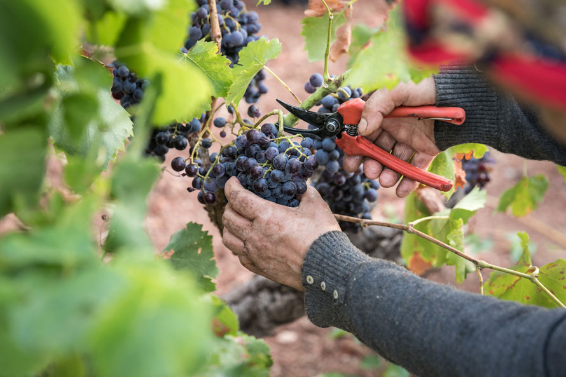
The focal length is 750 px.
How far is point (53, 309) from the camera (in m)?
0.451
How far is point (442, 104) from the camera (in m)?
0.816
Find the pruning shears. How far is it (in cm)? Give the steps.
Pixel: (367, 147)
Endpoints: (277, 100), (451, 182)
Size in pixels = √((451 − 277)² + (182 − 100)²) = 192 px
Actual size ≈ 20.7 cm
Depth = focal length × actual size ÷ size in pixels = 750 × 20.7 ÷ 192 = 80.9 cm
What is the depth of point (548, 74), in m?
0.491
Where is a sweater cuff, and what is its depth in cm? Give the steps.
Pixel: (331, 279)
Endpoints: (324, 326), (336, 231)
Size in pixels = √((336 − 324)² + (326 − 231)²) = 96 px
Actual size ≈ 9.5 cm
Depth = focal length × actual size ÷ size in pixels = 750 × 9.5 ÷ 96 = 74.2 cm
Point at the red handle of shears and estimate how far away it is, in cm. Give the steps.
Pixel: (402, 112)
Endpoints: (338, 110), (465, 114)
Size in pixels = √((465 − 338)² + (114 − 110)²) = 127 px
Actual size ≈ 13.6 cm
Depth = focal length × actual size ÷ size in pixels = 750 × 13.6 ÷ 127 = 80.3 cm
